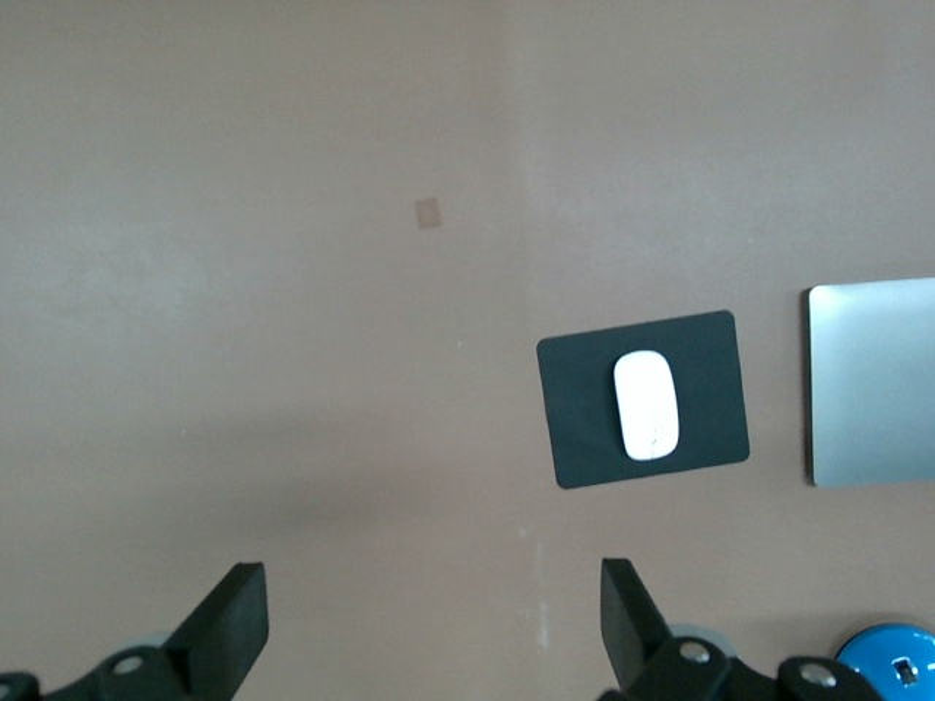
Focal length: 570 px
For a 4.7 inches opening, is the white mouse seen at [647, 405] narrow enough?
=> Yes
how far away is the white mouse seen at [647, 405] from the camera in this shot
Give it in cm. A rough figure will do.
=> The depth is 59 centimeters.
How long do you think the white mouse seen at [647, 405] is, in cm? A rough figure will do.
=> I'd put the white mouse seen at [647, 405] at 12 centimeters.
